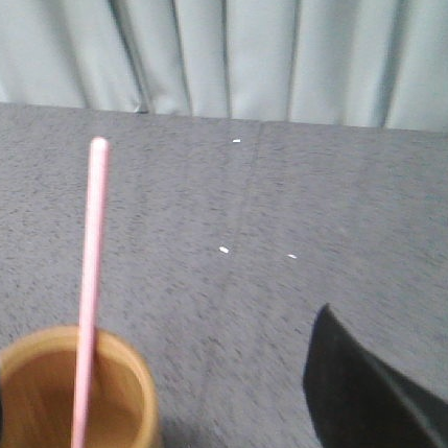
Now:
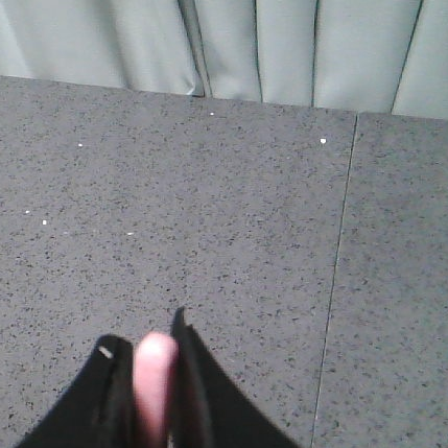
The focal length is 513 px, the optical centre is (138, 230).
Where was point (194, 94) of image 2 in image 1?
[140, 111]
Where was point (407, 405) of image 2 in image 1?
[283, 300]
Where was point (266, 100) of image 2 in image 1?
[195, 114]
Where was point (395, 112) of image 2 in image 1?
[290, 120]
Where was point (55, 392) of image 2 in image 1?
[32, 308]
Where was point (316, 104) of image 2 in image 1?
[233, 116]
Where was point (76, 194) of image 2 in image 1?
[46, 181]
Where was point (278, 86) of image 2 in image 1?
[203, 103]
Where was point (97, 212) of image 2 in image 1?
[63, 193]
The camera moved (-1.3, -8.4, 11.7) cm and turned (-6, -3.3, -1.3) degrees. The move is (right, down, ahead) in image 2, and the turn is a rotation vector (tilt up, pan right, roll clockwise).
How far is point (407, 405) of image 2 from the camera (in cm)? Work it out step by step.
Same point in image 1: (283, 300)
Lens distortion: small
Corrected for the turn = (283, 300) rotated by (6, 3.3, 1.3) degrees = (313, 250)
Parallax in y = 250 - 405 = -155 px
Pixels from centre = 250 - 230 = 20 px
Depth = (focal length * move down - pixels from centre * move ahead) / parallax = (513 * (-8.4) - 20 * 11.7) / (-155) = (-4309.2 - 234) / (-155) = -4543.2 / (-155) = 29.3 cm
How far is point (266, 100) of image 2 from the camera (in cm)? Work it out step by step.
Same point in image 1: (195, 114)
Lens distortion: small
Corrected for the turn = (195, 114) rotated by (6, 3.3, 1.3) degrees = (231, 56)
Parallax in y = 56 - 100 = -44 px
Pixels from centre = 56 - 230 = -174 px
Depth = (focal length * move down - pixels from centre * move ahead) / parallax = (513 * (-8.4) - (-174) * 11.7) / (-44) = (-4309.2 - (-2035.8)) / (-44) = -2273.4 / (-44) = 51.7 cm
